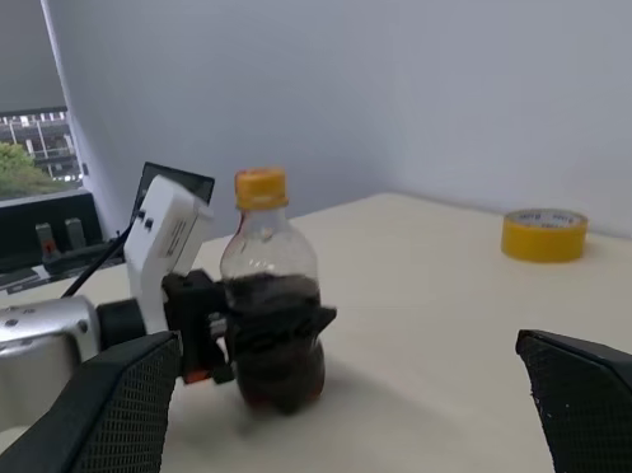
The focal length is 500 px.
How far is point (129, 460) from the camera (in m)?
0.074
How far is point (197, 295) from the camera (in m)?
0.292
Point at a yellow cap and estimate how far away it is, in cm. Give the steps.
Location: (258, 185)
Endpoints: (235, 190), (285, 187)
Span in the image = sqrt((285 - 235)**2 + (190 - 187)**2) = 50 px
True span ~ 3.1 cm
Distance from the camera = focal length * true span / span in the image = 500 * 3.1 / 50 = 31.0 cm
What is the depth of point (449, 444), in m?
0.301
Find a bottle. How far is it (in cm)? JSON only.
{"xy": [270, 260], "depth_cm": 31.0}
